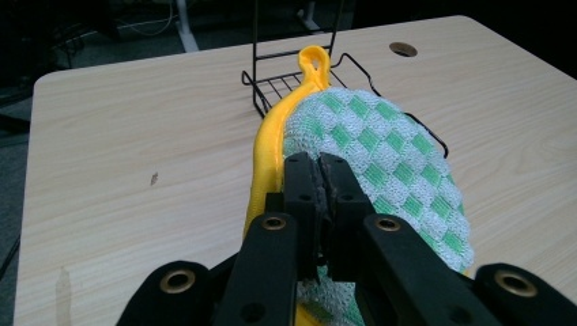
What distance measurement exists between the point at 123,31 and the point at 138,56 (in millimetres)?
266

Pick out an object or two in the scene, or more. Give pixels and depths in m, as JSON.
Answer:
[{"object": "pot holder", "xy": [368, 136], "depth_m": 0.144}]

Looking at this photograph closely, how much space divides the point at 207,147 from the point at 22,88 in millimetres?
1360

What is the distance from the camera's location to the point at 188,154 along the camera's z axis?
322mm

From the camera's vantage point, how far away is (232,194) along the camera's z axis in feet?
0.970

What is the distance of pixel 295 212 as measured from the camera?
0.080m

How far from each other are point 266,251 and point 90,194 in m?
0.285

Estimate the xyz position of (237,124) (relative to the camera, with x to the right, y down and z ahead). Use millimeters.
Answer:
(-62, -47, 359)

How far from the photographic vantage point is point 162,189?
0.291 metres

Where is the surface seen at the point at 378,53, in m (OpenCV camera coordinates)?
(0.153, -0.186, 0.498)

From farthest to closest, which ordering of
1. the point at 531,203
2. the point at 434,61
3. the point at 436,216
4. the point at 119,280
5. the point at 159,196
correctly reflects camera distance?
1. the point at 434,61
2. the point at 531,203
3. the point at 159,196
4. the point at 119,280
5. the point at 436,216

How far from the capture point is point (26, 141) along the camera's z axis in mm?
1067

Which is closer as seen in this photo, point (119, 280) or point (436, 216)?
point (436, 216)

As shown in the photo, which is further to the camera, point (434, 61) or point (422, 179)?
point (434, 61)

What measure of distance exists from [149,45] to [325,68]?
1.672 metres

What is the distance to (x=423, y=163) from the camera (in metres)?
0.147

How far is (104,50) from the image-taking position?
1485 millimetres

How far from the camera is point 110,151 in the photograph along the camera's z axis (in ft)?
1.030
